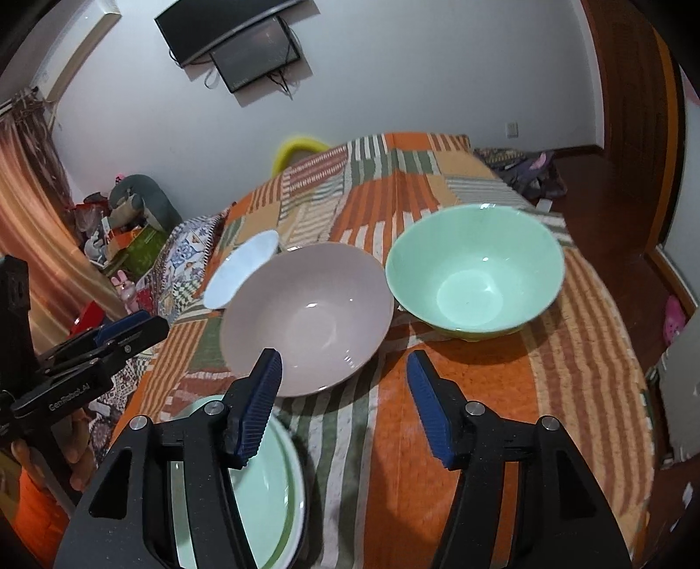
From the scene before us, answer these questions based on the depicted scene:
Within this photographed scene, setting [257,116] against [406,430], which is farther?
[257,116]

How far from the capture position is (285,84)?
1053 mm

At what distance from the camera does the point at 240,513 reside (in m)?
0.15

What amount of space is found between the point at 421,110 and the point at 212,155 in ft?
3.93

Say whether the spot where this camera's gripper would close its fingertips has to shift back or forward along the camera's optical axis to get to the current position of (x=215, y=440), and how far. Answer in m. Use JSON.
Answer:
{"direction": "back", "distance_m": 0.067}

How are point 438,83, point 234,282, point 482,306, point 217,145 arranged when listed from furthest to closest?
point 217,145 → point 438,83 → point 234,282 → point 482,306

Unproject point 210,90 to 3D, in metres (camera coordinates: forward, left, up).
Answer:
(1.023, 0.704, 1.073)

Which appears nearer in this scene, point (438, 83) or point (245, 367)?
point (245, 367)

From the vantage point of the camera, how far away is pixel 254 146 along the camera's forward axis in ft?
4.23

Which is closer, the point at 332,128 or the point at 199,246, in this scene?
the point at 199,246

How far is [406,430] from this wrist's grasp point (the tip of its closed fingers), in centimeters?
7.9

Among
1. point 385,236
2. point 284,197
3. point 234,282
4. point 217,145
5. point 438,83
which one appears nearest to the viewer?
point 385,236

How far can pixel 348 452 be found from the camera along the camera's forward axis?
0.547 ft

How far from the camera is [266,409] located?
9.1 cm

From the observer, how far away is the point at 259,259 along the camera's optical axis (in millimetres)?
405

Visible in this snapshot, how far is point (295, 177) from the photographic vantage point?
700 millimetres

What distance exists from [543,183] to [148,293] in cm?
183.9

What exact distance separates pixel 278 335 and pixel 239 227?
52.7 cm

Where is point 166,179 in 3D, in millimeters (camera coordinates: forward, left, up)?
(1353, 1118, 715)

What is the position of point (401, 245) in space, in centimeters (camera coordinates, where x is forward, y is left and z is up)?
(23.5, -5.3, 4.1)

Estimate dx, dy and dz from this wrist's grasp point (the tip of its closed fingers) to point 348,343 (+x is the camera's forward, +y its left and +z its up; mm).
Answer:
(113, -4, -11)

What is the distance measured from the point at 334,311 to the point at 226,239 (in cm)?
54.5

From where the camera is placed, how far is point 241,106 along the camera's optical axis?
1119 mm

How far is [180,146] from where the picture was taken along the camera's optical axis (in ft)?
4.02

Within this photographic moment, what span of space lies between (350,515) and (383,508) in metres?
0.02

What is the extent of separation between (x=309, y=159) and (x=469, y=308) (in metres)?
0.67

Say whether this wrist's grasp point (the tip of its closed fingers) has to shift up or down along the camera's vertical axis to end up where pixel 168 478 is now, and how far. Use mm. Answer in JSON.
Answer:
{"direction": "down", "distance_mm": 22}
